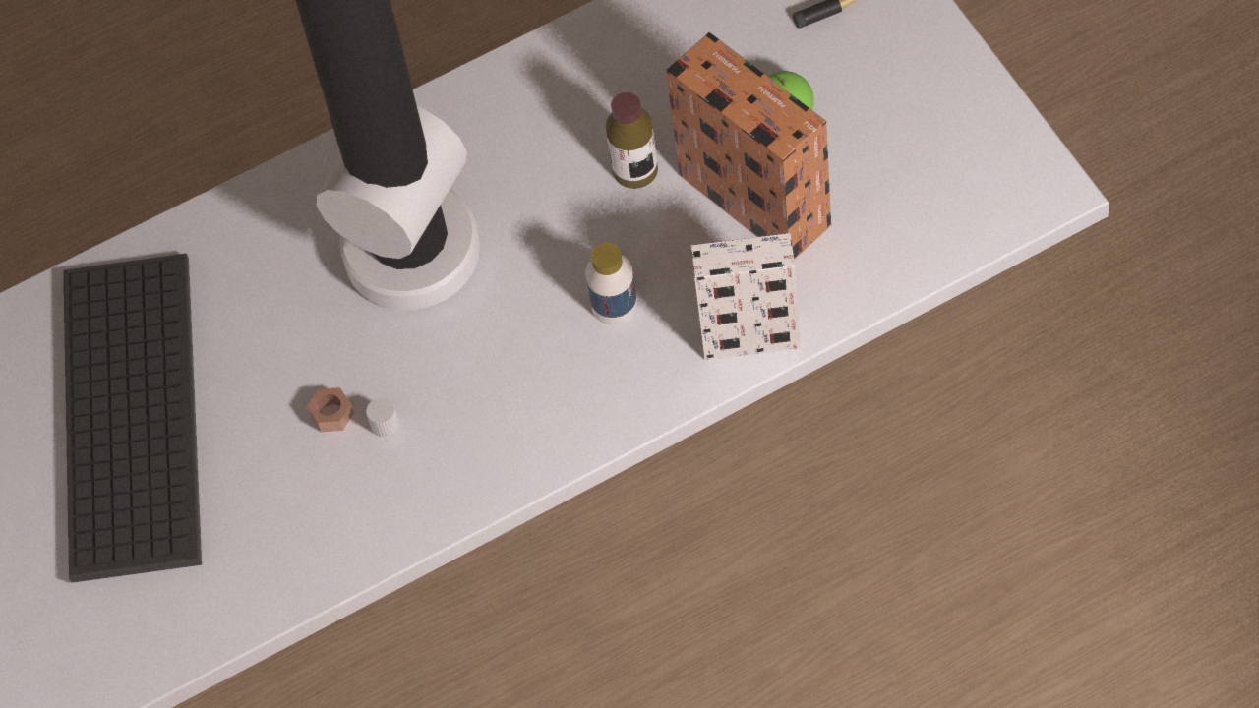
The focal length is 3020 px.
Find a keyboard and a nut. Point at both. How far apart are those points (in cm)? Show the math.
Keyboard: pixel (130, 419), depth ~ 304.2 cm
Nut: pixel (328, 399), depth ~ 304.2 cm
Offset across the image ~ 20.0 cm
Depth offset = 304.2 - 304.2 = 0.0 cm
Total distance = sqrt(offset across the image**2 + depth offset**2) = sqrt(20.0**2 + 0.0**2) = 20.0 cm
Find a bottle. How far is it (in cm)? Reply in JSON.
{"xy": [611, 285], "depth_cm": 300.8}
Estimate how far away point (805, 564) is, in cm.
368.1
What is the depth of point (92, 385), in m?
3.06
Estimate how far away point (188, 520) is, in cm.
298.3
